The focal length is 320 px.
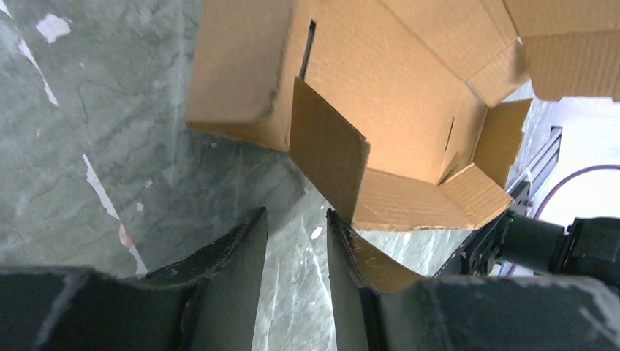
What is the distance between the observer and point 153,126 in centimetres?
11.3

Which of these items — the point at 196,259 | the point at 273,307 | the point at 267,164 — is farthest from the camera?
the point at 273,307

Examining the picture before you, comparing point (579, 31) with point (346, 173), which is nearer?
point (346, 173)

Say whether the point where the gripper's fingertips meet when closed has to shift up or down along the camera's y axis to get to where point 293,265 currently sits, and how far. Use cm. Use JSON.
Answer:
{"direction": "down", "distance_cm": 3.2}

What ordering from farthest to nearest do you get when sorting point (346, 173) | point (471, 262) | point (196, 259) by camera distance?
point (471, 262) → point (346, 173) → point (196, 259)

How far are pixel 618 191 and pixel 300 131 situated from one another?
679mm

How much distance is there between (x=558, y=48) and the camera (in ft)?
0.693

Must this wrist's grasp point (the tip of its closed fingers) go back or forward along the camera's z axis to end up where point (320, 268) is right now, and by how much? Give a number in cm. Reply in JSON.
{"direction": "forward", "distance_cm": 4.3}

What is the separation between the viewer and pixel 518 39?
0.223 m

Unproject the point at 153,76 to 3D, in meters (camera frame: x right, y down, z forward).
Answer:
(-0.055, -0.035, 0.109)

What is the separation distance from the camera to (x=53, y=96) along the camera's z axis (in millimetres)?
93

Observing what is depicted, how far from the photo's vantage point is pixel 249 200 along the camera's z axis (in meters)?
0.147

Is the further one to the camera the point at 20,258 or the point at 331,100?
the point at 331,100

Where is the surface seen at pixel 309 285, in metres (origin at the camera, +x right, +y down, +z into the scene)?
(0.000, 0.064, 0.188)

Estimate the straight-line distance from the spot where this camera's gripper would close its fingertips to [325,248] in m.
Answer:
0.051

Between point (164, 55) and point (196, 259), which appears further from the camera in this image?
point (164, 55)

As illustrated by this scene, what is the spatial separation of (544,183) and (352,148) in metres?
0.593

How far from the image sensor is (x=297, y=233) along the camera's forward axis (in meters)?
0.172

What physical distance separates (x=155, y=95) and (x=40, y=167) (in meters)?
0.041

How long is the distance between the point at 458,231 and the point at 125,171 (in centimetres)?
31.6

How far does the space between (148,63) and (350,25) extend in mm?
100

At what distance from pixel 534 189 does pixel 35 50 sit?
61.8cm

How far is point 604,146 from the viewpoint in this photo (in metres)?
0.526

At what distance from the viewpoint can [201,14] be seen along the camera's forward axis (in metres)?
0.116

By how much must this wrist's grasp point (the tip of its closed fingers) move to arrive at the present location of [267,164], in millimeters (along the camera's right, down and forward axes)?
(-14, -24, 0)

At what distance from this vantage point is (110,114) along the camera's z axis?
10.3 centimetres

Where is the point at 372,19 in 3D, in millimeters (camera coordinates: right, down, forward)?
(34, -86, 171)
